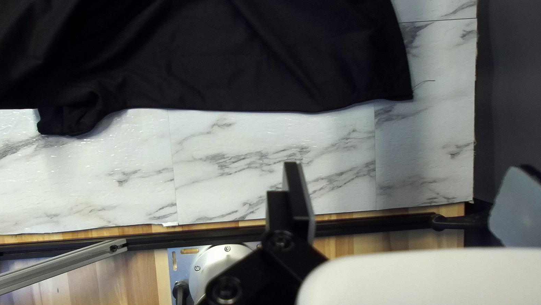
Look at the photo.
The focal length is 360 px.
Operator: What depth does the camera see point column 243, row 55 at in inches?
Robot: I'd say 20.7 in.
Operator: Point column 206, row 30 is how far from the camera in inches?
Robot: It's 20.4 in away.
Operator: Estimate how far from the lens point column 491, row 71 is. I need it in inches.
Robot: That's 22.4 in.
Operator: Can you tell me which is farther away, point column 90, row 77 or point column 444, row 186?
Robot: The more distant is point column 444, row 186.
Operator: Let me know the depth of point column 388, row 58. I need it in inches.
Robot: About 21.5 in.
